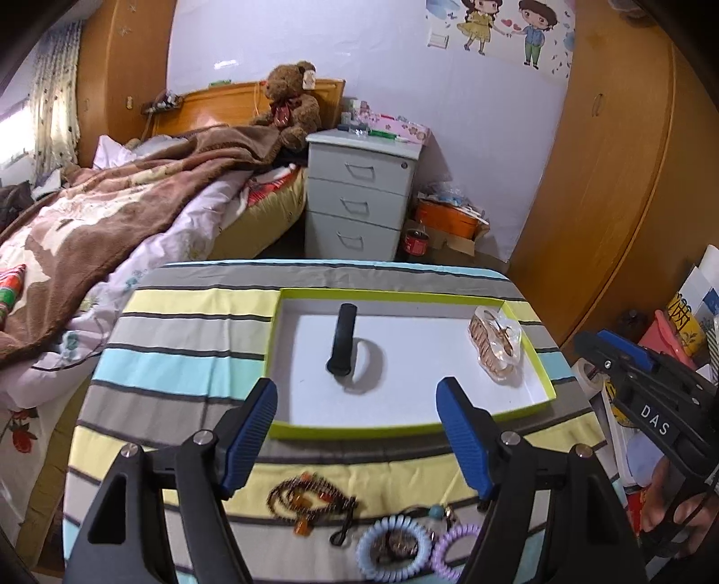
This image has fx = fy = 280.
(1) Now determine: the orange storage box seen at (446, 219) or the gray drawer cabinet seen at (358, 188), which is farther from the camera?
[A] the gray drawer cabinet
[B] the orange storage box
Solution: B
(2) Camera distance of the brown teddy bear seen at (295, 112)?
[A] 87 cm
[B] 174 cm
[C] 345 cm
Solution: A
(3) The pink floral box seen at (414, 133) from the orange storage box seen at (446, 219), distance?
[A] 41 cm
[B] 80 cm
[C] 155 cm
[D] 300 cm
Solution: A
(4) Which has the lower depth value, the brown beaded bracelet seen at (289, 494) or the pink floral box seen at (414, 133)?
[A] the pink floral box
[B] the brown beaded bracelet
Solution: B
